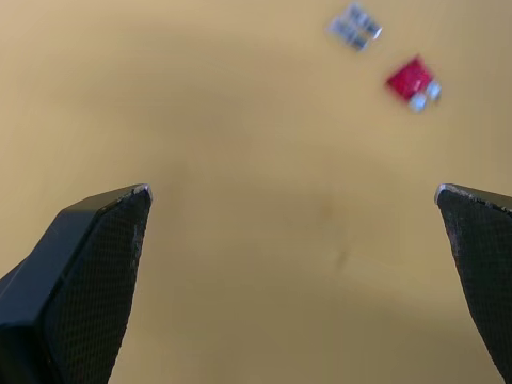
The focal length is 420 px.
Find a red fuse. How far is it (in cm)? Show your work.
Position in the image: (416, 85)
Edges: (401, 68), (427, 102)
Apparent size = sqrt((427 - 401)^2 + (102 - 68)^2) = 43 px
True size: about 1.8 cm
Depth = focal length * true size / apparent size = 420 * 1.8 / 43 = 17.6 cm
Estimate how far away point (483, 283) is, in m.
0.084
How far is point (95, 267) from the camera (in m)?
0.070
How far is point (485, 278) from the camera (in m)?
0.083
